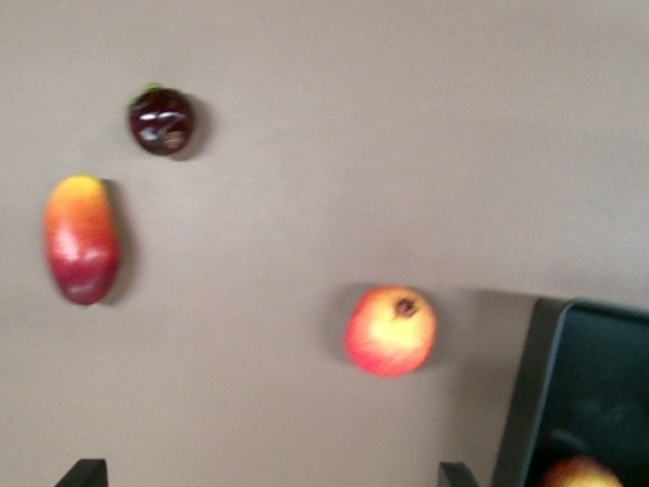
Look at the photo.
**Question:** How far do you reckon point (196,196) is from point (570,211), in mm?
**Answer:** Around 342 millimetres, point to point.

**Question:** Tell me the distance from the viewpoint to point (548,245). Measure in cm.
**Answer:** 50.4 centimetres.

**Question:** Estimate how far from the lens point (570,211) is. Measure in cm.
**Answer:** I'd say 50.2 centimetres.

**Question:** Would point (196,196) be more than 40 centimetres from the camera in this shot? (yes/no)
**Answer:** Yes

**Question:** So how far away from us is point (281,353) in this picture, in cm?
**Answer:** I'd estimate 53.2 centimetres.

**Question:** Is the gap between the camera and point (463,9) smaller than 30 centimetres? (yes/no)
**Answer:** No

